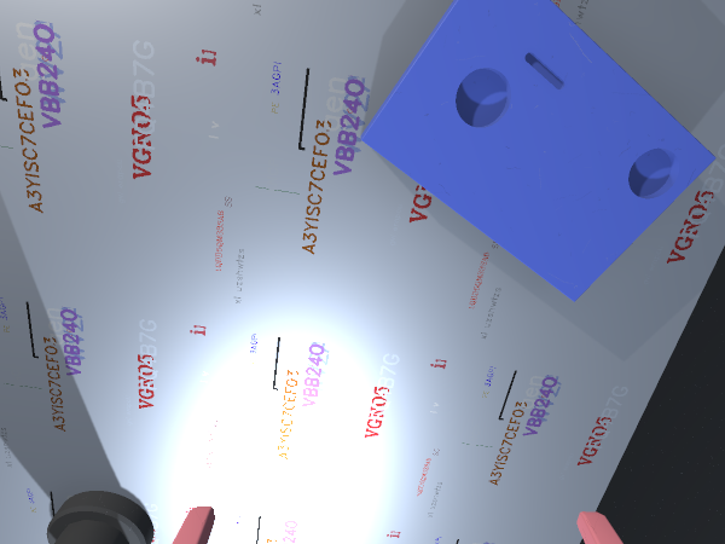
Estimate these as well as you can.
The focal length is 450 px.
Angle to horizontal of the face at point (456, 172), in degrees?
0 deg
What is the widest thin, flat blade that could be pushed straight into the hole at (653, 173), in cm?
3cm
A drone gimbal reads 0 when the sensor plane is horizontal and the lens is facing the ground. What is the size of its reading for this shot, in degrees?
20 deg
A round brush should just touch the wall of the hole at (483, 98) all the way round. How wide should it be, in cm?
3cm
